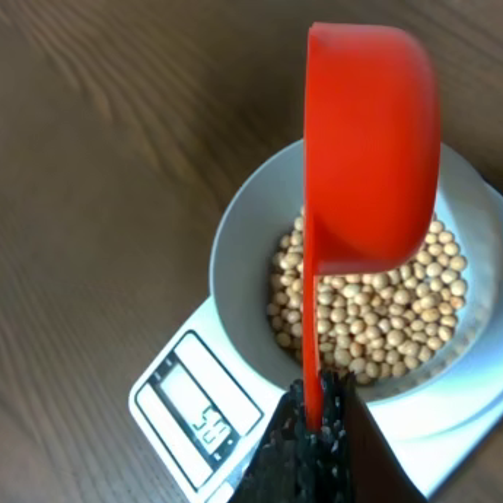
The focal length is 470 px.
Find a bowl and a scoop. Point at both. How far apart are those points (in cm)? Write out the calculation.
Bowl: at (261, 212), depth ~ 22.5 cm
Scoop: at (372, 92), depth ~ 10.4 cm
Gap in the image plane ~ 3.9 cm
Depth gap = 22.5 - 10.4 = 12.1 cm
Straight-line distance = sqrt(gap in the image plane**2 + depth gap**2) = sqrt(3.9**2 + 12.1**2) = 12.7 cm
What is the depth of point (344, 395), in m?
0.084
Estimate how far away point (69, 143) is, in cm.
39.5
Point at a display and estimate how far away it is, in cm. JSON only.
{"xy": [203, 417], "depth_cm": 25.4}
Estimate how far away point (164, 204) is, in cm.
33.9
